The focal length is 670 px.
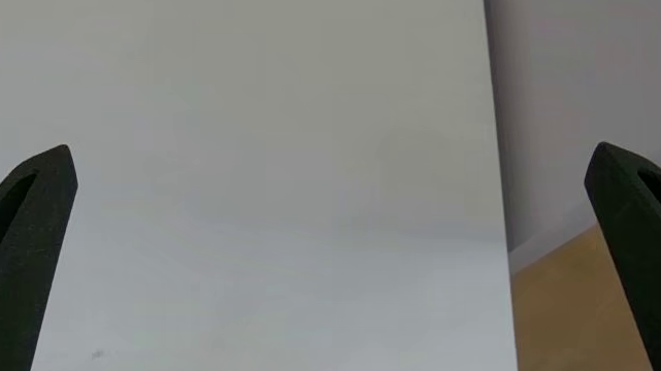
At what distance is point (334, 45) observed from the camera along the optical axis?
2.002ft

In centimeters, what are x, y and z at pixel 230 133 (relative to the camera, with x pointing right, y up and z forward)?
(-7.9, 4.0, 51.2)

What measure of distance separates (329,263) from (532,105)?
0.807 ft

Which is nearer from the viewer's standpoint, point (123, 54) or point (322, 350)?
point (322, 350)

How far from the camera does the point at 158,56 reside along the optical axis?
52.6 cm

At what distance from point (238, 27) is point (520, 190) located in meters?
0.280

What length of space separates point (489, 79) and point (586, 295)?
1051mm

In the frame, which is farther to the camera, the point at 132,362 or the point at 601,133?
the point at 601,133

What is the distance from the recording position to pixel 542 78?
59.7cm

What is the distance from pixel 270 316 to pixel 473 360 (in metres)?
0.153

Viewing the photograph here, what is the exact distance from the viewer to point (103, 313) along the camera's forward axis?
39.9 cm

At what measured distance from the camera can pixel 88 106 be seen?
476 mm

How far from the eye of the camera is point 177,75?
0.523 meters

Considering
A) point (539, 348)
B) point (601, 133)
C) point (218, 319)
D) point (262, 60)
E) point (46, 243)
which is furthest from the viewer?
point (539, 348)

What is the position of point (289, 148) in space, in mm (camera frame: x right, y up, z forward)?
(-34, 29, 525)

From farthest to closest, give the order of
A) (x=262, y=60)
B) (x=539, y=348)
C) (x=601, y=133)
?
1. (x=539, y=348)
2. (x=262, y=60)
3. (x=601, y=133)

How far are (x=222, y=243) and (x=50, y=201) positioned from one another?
35.2 cm

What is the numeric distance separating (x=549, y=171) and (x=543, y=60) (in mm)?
109

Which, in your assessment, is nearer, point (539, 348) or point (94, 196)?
point (94, 196)

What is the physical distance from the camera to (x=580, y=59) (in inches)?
21.78

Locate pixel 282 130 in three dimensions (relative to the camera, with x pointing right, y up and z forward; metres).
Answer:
(-0.040, 0.044, 0.533)

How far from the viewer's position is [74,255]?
0.412m

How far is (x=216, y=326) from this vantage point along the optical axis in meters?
0.423
